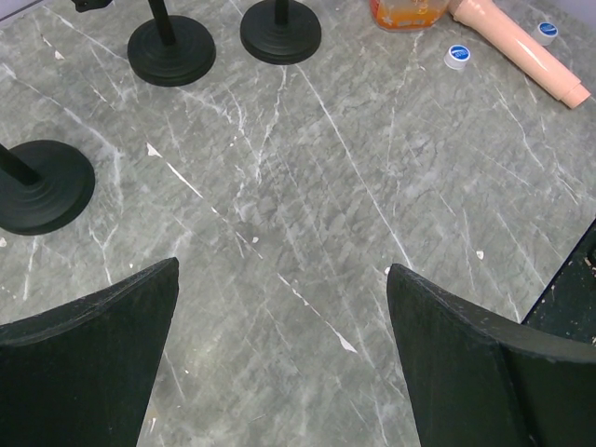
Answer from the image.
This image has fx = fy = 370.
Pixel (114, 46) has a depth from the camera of 19in.
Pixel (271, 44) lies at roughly 18in from the camera.
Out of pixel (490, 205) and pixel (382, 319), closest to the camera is pixel (382, 319).
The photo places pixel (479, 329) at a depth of 3in.
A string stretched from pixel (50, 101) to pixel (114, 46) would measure 4in.
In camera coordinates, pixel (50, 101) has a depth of 17in.
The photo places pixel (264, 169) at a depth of 16in.
